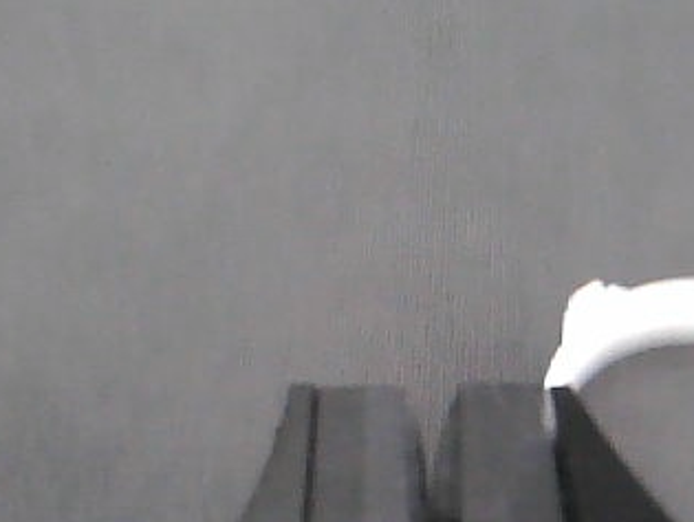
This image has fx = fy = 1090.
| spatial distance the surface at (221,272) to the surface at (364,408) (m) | 0.346 |
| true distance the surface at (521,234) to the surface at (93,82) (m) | 0.223 |
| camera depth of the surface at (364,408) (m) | 0.109 |
